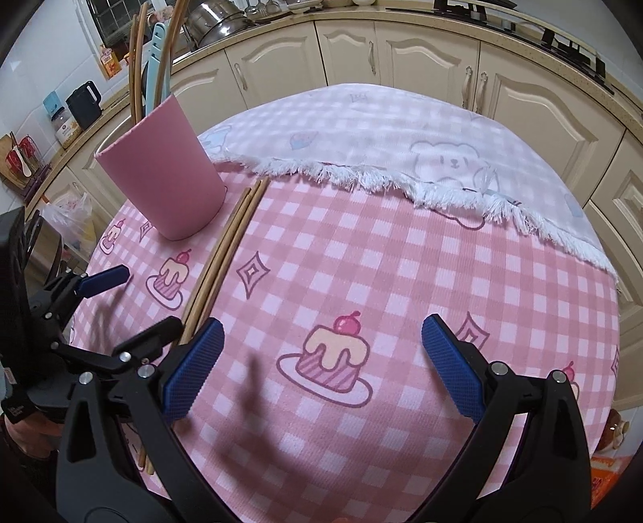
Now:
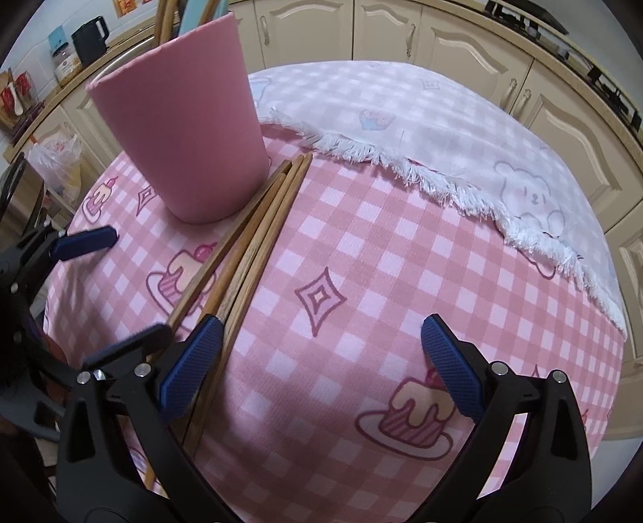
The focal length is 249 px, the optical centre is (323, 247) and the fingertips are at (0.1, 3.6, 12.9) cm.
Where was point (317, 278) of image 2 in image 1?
[250, 259]
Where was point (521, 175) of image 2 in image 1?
[442, 147]
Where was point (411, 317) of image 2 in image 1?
[319, 277]
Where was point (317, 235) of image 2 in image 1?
[253, 231]
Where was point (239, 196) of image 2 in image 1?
[203, 216]
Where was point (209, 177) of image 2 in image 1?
[179, 205]
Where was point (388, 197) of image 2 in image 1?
[306, 195]
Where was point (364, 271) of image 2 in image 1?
[283, 249]
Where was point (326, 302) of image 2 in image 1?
[256, 274]
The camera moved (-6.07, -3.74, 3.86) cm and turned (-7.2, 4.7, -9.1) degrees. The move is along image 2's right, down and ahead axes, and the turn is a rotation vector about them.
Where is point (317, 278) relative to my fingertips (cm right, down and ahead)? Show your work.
Same point in image 1: (250, 259)
Lens distortion: small
Without the rotation = (250, 259) rotated by (7.2, -4.7, 9.1) degrees = (228, 214)
Parallax in x = 228 - 317 = -89 px
Pixels from centre = 228 - 323 = -95 px
Depth = (focal length * move right - pixels from centre * move ahead) / parallax = (249 * (-6.07) - (-95) * 3.86) / (-89) = (-1511.43 - (-366.7)) / (-89) = -1144.73 / (-89) = 12.9 cm
Right of the camera = (x - centre x) * depth / focal length = (317 - 323) * 12.9 / 249 = -0.3 cm
Down from the camera = (y - centre y) * depth / focal length = (278 - 247) * 12.9 / 249 = 1.6 cm
From the fingertips = (right, down, depth) - fingertips = (-0.3, 1.6, 12.9) - (0.1, 3.6, 12.9) = (-0.4, -2.0, 0.0) cm
Would closing now pinch that exact spot? no
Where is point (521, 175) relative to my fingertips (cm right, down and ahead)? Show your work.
Same point in image 1: (442, 147)
Lens distortion: too large to triangulate
Depth: about 15.2 cm
Right of the camera: about 16.6 cm
Down from the camera: about -6.0 cm
From the fingertips = (right, down, depth) - fingertips = (16.6, -6.0, 15.2) - (0.1, 3.6, 12.9) = (16.5, -9.6, 2.3) cm
Would closing now pinch that exact spot? no
